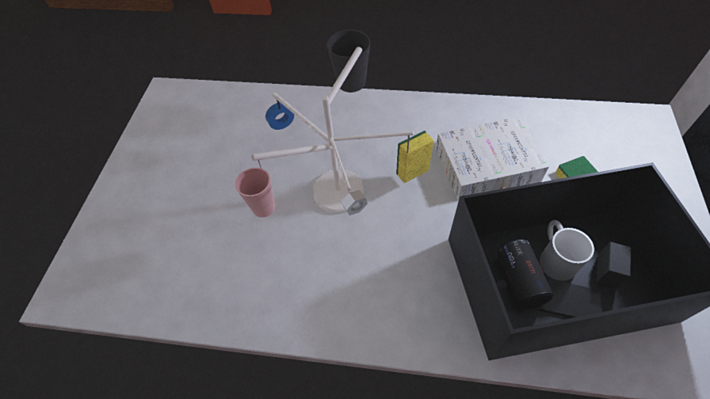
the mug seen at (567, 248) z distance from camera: 36.1 inches
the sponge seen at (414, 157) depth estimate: 36.6 inches
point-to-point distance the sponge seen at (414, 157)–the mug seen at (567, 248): 14.5 inches
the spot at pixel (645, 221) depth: 34.8 inches
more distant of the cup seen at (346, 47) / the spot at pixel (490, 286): The cup seen at (346, 47)
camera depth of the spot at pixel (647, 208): 34.3 inches
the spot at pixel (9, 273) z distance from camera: 67.8 inches
